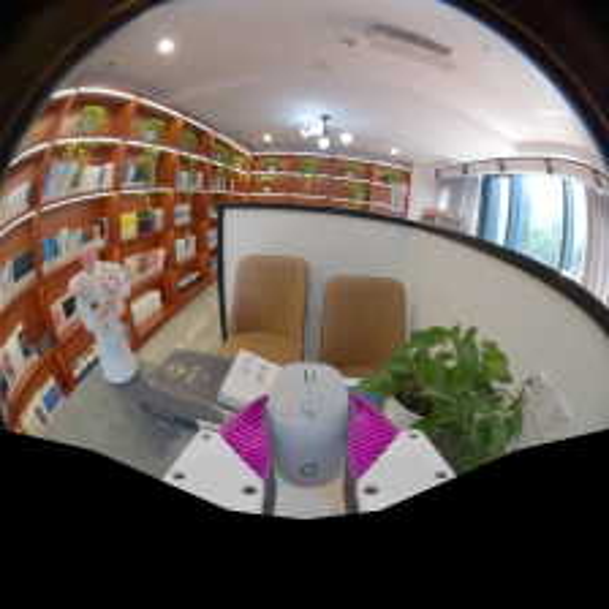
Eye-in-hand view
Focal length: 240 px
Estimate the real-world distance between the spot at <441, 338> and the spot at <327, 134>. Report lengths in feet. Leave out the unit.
8.3

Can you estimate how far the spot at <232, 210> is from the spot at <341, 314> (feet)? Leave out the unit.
2.9

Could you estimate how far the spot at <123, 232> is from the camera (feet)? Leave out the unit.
4.9

